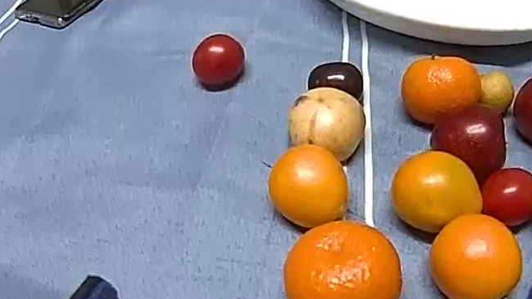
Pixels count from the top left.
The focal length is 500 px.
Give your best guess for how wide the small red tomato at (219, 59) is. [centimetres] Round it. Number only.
3
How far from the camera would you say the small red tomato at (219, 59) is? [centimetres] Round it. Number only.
30
